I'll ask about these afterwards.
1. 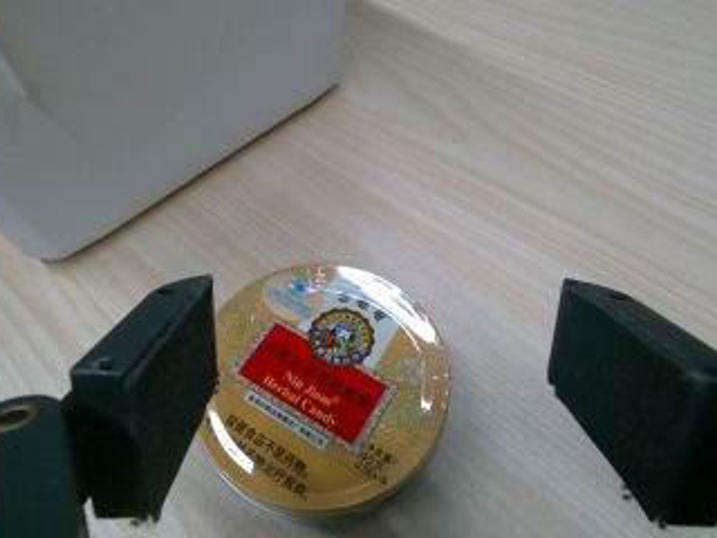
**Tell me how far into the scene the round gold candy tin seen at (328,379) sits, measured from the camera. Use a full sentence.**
Measured from the camera, the round gold candy tin seen at (328,379) is 5 inches away.

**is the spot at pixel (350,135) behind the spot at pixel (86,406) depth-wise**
Yes.

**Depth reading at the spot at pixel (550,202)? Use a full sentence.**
The spot at pixel (550,202) lies at roughly 8 inches from the camera.

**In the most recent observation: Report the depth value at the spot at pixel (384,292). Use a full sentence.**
From where the picture was taken, the spot at pixel (384,292) is about 6 inches away.

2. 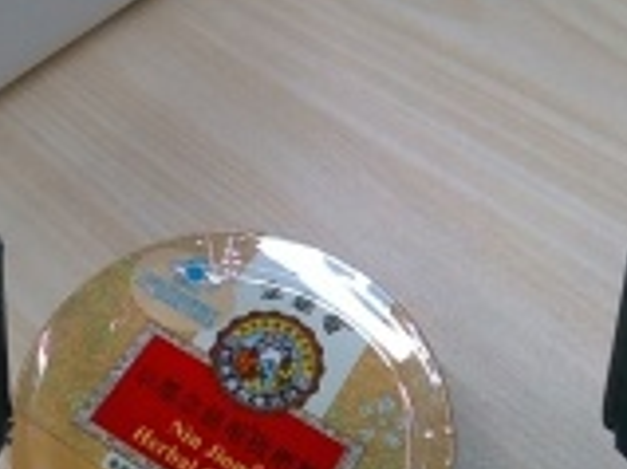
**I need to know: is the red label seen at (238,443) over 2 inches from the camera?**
Yes.

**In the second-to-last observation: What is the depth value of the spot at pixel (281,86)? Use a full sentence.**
Looking through the camera, the spot at pixel (281,86) is about 8 inches away.

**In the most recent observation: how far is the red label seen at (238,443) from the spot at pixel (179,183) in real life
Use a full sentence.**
The red label seen at (238,443) lies at a distance from the spot at pixel (179,183) of about 3 inches.

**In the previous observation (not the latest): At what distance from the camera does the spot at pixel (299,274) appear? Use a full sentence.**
The depth of the spot at pixel (299,274) is 6 inches.

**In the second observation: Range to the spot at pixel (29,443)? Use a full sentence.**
The spot at pixel (29,443) appears at a camera distance of 5 inches.

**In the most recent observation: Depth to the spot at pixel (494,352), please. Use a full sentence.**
The depth of the spot at pixel (494,352) is 7 inches.

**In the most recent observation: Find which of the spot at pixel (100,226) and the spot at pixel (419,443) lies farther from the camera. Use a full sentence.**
Of the two, the spot at pixel (100,226) and the spot at pixel (419,443), the farther is the spot at pixel (100,226).

